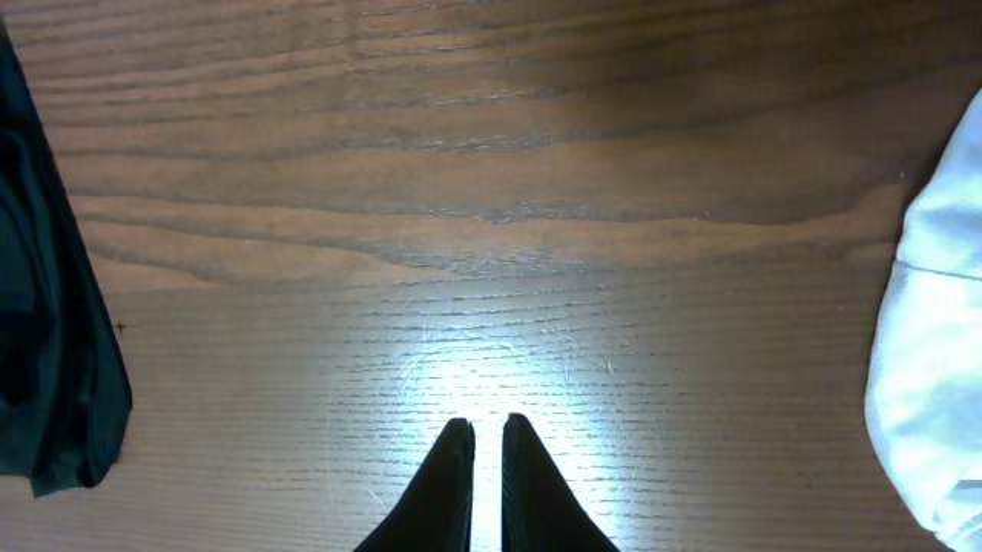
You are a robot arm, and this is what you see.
### Do you know how far the fingertips are from the white garment at (925,365)?
0.158 m.

### how far forward along the tool axis is the black garment at (66,400) relative to the finger tips
0.117 m.

### I need to center on the black garment at (66,400). Shift left or right?
Left.

